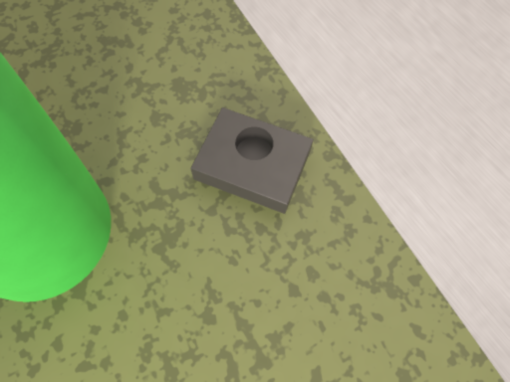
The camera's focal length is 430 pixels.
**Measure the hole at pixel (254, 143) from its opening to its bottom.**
15 millimetres.

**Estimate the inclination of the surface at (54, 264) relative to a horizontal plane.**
88 degrees.

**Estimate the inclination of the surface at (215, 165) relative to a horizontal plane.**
0 degrees.

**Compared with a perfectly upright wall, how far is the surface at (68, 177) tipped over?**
1 degree.

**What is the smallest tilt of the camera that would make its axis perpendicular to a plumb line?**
67 degrees.

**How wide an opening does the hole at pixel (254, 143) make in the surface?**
28 millimetres.

